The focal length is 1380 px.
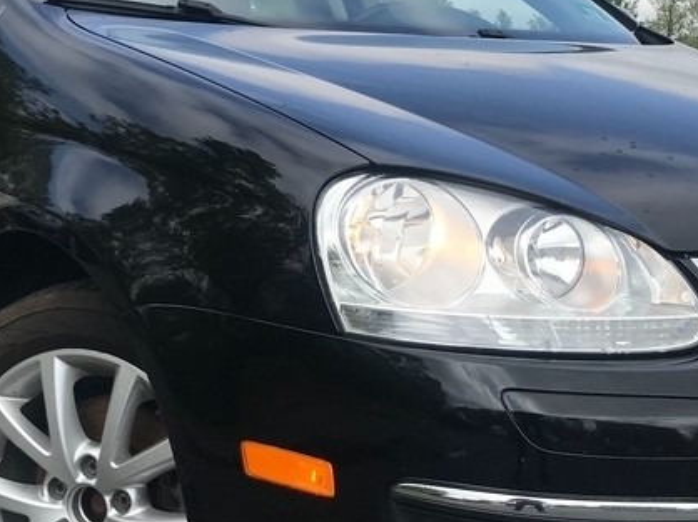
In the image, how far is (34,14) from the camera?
2.49 m

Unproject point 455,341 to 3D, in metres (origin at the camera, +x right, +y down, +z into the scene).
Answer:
(0.14, 0.11, 1.82)

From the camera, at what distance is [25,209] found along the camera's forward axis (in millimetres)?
2270

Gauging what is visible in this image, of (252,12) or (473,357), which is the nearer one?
(473,357)

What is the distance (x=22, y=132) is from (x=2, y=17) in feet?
0.97

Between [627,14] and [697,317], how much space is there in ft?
6.78

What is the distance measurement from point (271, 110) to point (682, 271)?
24.9 inches

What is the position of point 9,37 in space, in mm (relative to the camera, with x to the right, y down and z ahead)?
(-596, -392, 2468)

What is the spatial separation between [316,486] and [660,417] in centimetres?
47

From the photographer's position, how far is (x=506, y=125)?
2129mm

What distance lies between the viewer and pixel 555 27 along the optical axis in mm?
3288

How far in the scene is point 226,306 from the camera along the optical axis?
1929mm

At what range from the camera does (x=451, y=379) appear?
1794mm

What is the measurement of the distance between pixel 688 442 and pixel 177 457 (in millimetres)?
734

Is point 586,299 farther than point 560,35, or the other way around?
point 560,35

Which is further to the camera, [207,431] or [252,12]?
[252,12]

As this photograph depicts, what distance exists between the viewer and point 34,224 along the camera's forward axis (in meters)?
2.24

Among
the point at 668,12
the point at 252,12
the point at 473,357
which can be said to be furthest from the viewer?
the point at 668,12

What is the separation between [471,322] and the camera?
1.83 m

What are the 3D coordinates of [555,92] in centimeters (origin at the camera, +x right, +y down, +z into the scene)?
(35, -29, 237)

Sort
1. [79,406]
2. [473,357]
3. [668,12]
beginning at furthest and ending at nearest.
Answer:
[668,12], [79,406], [473,357]

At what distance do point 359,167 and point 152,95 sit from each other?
0.41 metres

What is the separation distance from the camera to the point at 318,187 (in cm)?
191
